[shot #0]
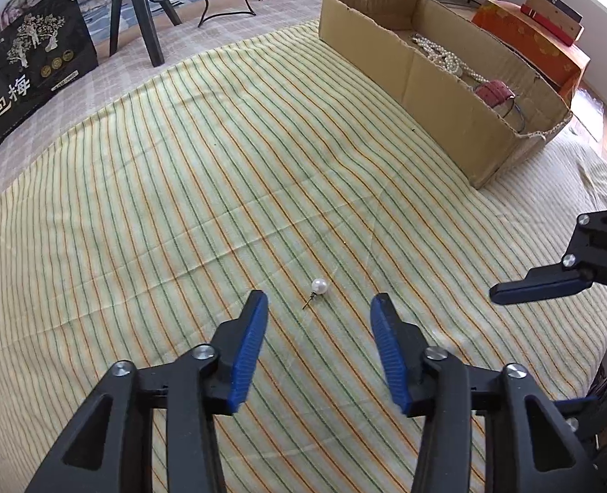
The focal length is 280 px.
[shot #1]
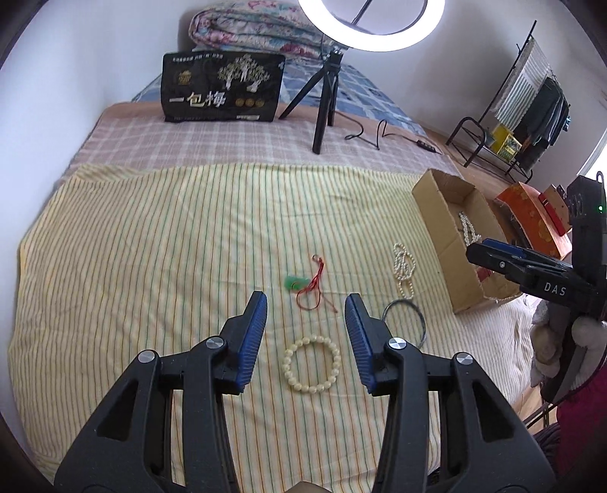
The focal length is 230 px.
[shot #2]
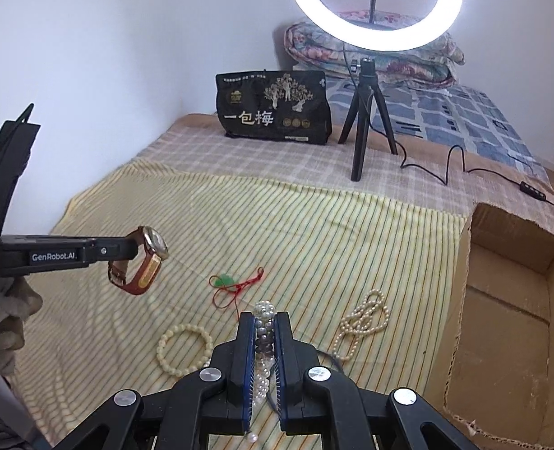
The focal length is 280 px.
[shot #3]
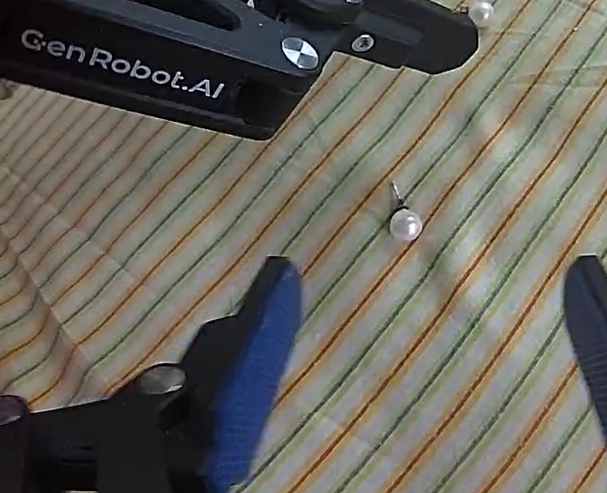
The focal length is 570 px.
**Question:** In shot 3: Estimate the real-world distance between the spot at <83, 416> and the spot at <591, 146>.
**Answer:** around 143 mm

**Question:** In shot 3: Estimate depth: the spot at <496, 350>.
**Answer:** around 140 mm

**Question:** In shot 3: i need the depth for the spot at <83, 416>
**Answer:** around 80 mm

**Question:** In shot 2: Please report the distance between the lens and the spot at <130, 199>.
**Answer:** around 438 mm

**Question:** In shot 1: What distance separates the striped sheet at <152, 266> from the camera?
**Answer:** around 210 mm

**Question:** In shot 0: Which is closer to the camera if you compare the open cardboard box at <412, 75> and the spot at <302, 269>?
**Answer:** the spot at <302, 269>

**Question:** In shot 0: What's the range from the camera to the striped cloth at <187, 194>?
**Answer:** around 169 mm

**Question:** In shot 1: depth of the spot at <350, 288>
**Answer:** around 262 mm

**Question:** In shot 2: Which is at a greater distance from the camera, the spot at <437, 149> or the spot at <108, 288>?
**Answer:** the spot at <437, 149>

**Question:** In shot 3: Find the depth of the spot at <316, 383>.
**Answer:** around 152 mm

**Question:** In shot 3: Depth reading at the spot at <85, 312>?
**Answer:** around 179 mm

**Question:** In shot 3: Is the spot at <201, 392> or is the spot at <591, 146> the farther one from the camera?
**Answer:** the spot at <591, 146>

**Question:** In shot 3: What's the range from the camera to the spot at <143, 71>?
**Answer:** around 81 mm

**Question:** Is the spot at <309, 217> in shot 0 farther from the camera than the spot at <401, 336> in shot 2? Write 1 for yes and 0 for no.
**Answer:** 0

